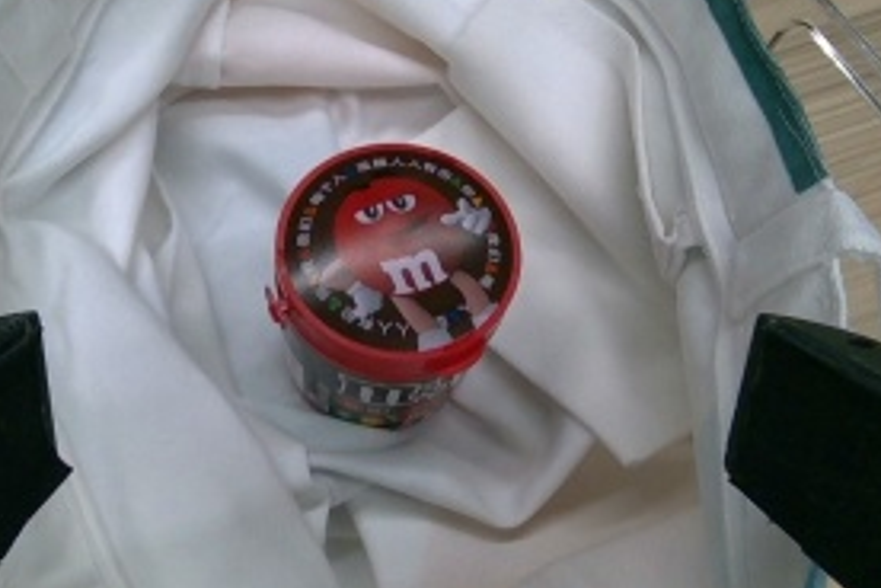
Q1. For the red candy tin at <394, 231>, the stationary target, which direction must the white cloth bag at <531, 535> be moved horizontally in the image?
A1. left

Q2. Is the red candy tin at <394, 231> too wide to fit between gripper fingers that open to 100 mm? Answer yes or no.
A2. No.

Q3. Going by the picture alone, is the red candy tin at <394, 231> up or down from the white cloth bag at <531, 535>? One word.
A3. up

